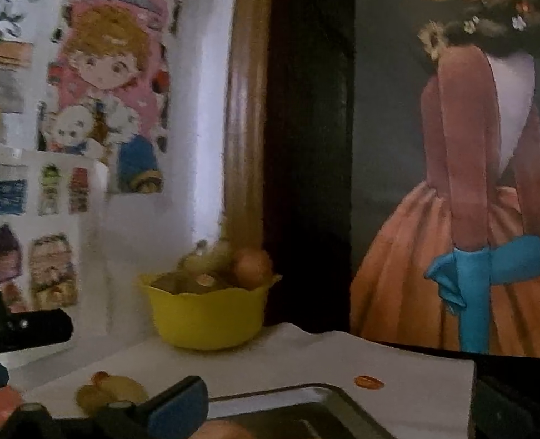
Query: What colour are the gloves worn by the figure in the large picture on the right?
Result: The gloves are blue.
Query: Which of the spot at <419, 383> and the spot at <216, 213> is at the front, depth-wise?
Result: the spot at <419, 383>
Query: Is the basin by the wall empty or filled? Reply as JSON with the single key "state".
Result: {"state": "filled"}
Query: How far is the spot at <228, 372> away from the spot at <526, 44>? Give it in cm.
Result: about 82.4 cm
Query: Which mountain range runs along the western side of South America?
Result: The Andes
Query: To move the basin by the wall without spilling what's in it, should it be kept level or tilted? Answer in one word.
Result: Level
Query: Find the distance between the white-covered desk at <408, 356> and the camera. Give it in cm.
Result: about 54.3 cm
